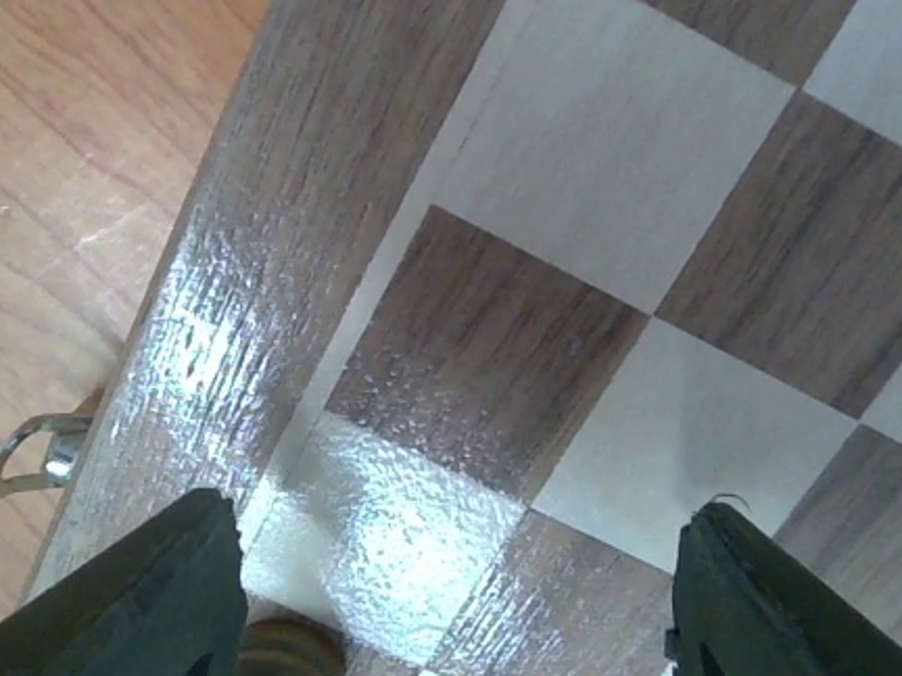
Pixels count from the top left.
How far do I need to slide sideways to line up with the small metal latch at (67, 430) (cm)?
left by 5.9 cm
Let me know the depth of the small metal latch at (67, 430). [cm]
about 12.0 cm
